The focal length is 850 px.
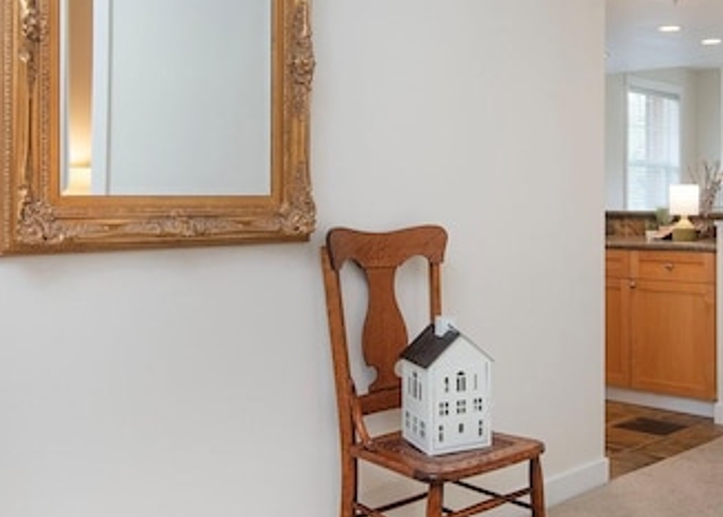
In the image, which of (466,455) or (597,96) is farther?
(597,96)

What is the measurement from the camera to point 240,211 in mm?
2058

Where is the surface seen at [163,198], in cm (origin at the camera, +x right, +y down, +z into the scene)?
(-45, -14, 189)

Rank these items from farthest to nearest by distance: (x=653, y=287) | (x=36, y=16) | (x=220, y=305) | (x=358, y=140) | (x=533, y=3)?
(x=653, y=287), (x=533, y=3), (x=358, y=140), (x=220, y=305), (x=36, y=16)

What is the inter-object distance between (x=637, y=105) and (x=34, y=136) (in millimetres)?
8568

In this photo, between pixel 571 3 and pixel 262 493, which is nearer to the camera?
pixel 262 493

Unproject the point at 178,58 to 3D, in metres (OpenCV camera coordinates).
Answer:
(-0.43, -0.47, 1.92)

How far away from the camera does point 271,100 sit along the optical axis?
2123 millimetres

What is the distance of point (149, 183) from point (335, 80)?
721mm

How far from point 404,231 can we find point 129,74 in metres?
0.98

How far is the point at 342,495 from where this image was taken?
2.32m

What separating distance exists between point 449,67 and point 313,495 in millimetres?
1393

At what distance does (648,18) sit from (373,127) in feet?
16.1

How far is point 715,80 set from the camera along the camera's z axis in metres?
9.46

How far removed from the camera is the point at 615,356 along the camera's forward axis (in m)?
5.27

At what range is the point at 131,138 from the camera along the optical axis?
182 cm

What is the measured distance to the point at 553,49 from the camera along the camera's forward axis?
326cm

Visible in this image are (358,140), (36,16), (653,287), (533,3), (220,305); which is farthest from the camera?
(653,287)

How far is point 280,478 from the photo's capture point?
2.25m

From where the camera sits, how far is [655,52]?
8122mm

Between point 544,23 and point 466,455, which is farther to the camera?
point 544,23

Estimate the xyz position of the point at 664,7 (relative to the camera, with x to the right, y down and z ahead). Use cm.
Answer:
(211, -179, 636)

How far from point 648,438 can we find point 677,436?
17 cm
